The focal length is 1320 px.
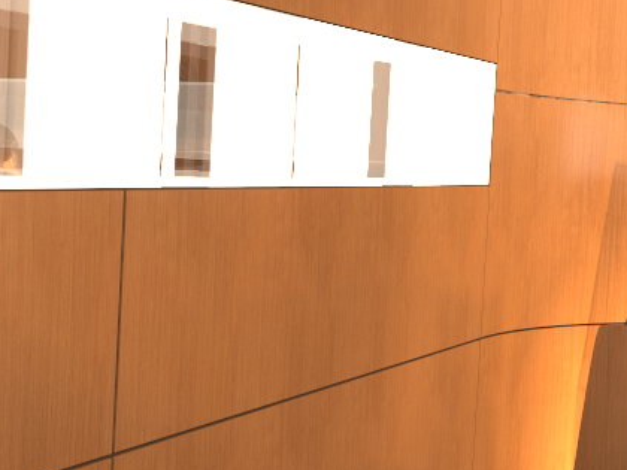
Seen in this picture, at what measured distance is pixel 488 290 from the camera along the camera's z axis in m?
4.50

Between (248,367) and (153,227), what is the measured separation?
54 cm

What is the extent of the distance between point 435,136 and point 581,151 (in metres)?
1.14

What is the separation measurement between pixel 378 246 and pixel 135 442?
1207mm

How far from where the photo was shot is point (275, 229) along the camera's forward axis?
3079 millimetres

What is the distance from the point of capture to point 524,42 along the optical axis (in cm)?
460

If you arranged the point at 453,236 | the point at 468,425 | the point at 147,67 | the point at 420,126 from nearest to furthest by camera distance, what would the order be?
1. the point at 147,67
2. the point at 420,126
3. the point at 453,236
4. the point at 468,425

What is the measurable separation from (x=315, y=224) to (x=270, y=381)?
41 cm

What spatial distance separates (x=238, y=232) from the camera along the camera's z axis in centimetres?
292

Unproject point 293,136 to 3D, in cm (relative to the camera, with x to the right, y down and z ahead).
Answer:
(-5, -23, 314)

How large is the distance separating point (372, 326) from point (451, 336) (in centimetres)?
64

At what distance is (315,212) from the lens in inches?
128

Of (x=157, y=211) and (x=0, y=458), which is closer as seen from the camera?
(x=0, y=458)

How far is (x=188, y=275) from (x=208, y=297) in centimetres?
10

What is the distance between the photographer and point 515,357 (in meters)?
4.74

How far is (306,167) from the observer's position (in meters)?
3.21

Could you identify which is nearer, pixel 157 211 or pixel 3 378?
pixel 3 378

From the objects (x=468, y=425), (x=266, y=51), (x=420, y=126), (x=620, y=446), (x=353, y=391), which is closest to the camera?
(x=266, y=51)

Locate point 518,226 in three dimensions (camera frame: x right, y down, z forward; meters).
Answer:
(0.72, -0.03, 4.67)

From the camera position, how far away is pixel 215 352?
2874mm

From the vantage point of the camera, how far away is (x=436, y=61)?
393 centimetres

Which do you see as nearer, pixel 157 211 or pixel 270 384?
pixel 157 211

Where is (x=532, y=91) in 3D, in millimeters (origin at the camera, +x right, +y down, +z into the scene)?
(766, -503, 4669)
